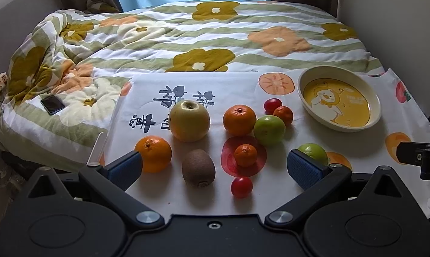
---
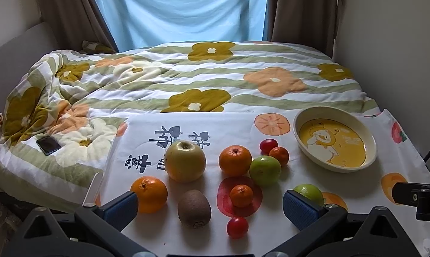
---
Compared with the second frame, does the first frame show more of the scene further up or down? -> down
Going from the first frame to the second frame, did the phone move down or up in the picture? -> down
